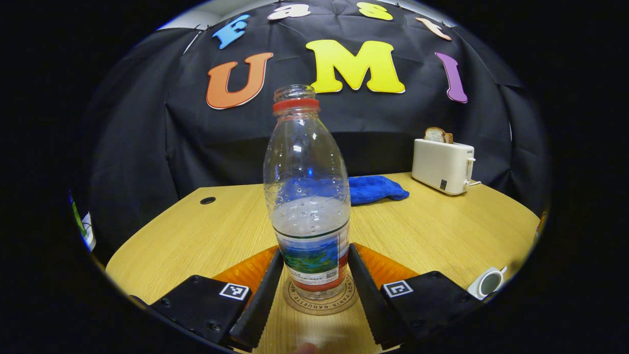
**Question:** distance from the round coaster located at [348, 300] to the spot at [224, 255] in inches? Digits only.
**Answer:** 7.4

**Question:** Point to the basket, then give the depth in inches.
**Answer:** no basket in view

